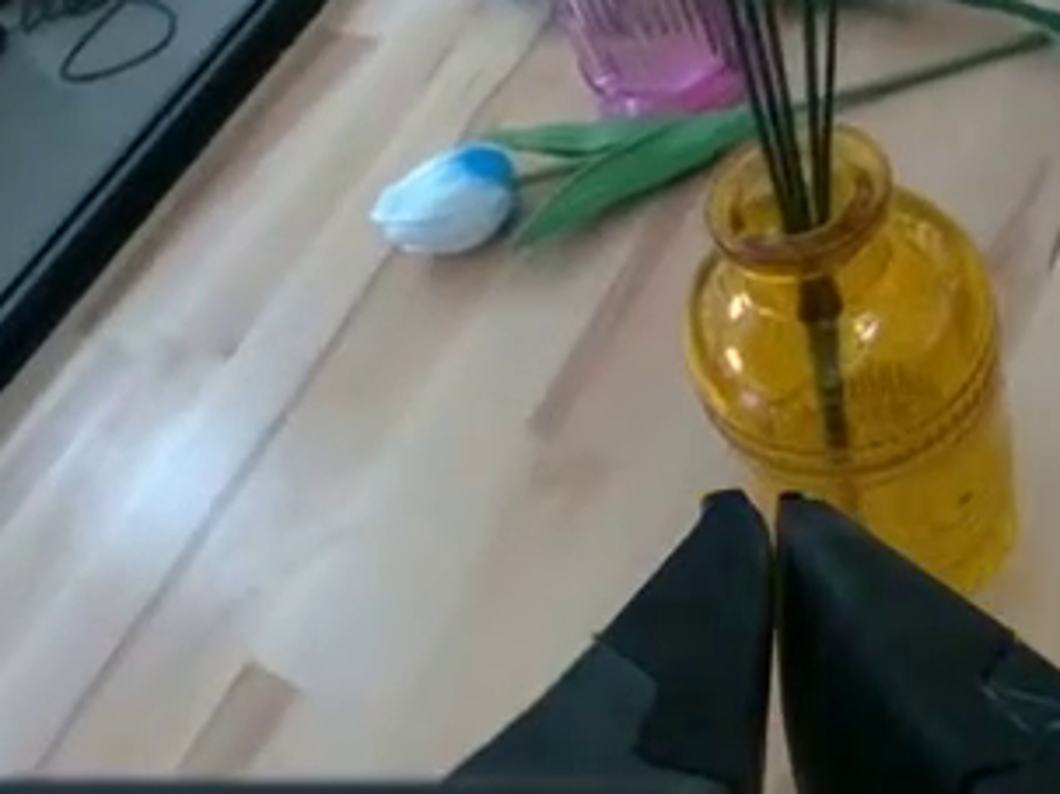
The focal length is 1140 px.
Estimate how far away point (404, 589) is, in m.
0.332
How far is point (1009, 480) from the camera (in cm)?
26.2
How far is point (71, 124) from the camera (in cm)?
225.0
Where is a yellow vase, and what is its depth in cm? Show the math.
Pixel: (841, 313)
Edges: (699, 381), (998, 350)
Apparent size = √((998 - 699)² + (381 - 350)²) = 301 px
True size ≈ 5.9 cm
Depth = focal length · true size / apparent size = 1140 · 5.9 / 301 = 22.3 cm
